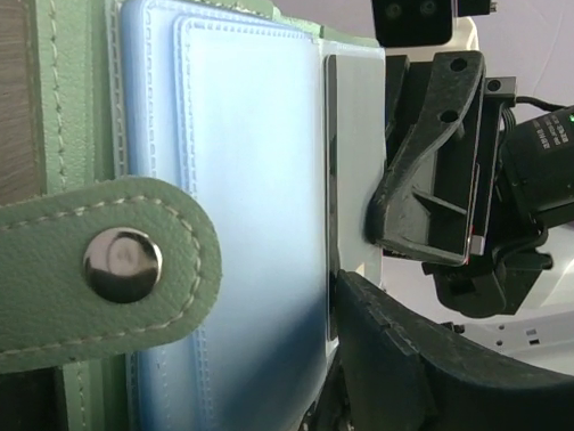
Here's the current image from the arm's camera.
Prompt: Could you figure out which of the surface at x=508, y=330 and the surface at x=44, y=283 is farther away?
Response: The surface at x=508, y=330.

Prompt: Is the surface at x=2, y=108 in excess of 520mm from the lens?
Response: No.

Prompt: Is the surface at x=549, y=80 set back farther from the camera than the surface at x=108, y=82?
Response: Yes.

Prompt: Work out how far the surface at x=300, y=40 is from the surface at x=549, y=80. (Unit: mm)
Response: Approx. 676mm.

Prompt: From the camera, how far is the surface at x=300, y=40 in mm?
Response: Approx. 114mm.

